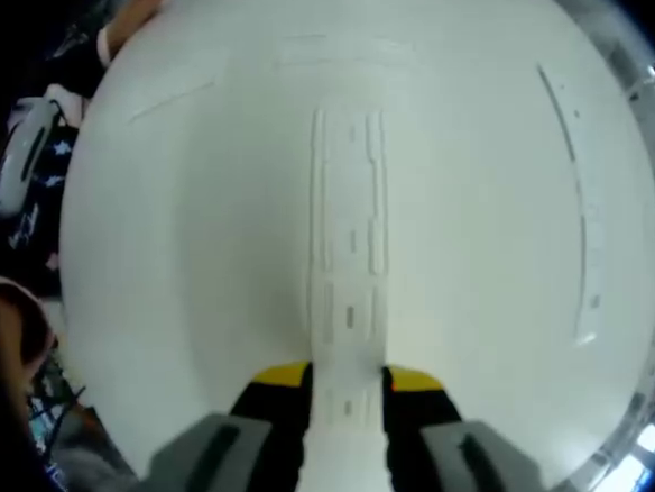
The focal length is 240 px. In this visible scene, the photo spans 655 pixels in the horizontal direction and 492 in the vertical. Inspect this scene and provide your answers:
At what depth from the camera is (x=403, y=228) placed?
0.393 ft

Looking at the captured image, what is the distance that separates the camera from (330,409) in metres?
0.112

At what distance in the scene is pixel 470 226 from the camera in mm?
119

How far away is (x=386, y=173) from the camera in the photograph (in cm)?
12.1

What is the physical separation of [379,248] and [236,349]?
3.93 inches

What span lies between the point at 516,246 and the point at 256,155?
0.171 meters

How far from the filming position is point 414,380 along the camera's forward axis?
0.084 meters

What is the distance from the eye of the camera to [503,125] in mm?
120

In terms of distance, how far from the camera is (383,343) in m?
0.117

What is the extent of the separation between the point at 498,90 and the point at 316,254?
19.3 cm

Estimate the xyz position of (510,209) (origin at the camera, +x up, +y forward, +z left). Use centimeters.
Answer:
(2.5, 11.9, -11.9)

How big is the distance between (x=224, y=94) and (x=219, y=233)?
9.6cm

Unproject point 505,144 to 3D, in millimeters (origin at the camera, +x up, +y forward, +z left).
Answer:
(74, 120, -123)

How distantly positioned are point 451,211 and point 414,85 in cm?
8.8

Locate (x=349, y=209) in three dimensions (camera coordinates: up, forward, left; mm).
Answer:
(19, 121, -11)

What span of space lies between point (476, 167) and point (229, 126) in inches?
6.12

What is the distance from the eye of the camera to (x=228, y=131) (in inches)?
4.90

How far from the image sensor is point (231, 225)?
0.123m
